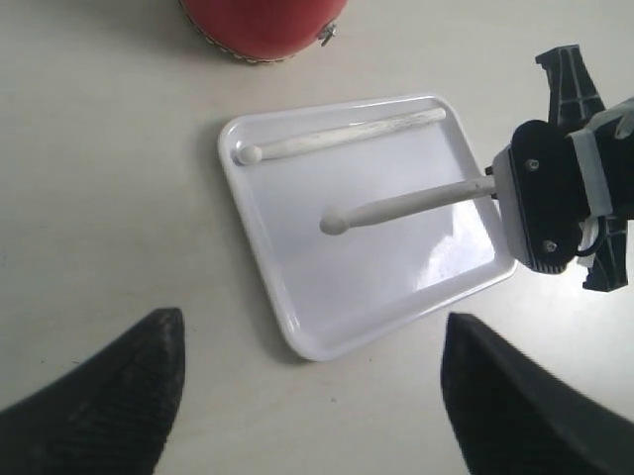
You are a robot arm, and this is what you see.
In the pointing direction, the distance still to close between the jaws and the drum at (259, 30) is 288 millimetres.
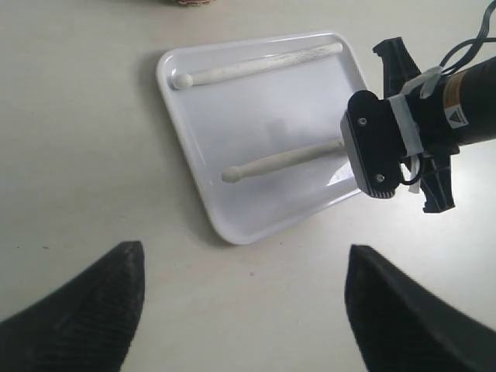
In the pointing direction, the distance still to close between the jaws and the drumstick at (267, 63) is 328 millimetres.
